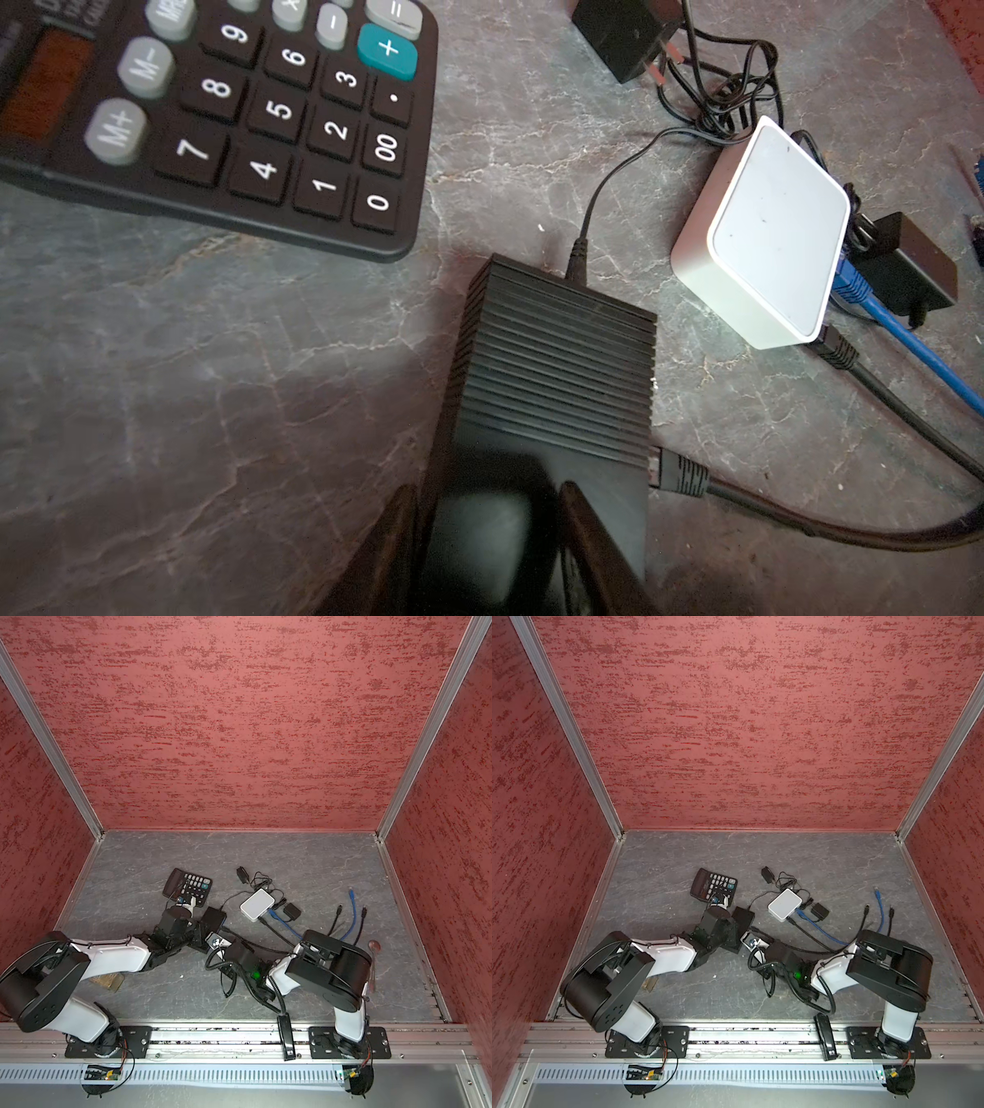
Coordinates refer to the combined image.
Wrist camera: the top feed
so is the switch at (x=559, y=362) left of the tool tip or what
Nope

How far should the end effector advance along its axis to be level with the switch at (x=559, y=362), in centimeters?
2.8 centimeters or so.

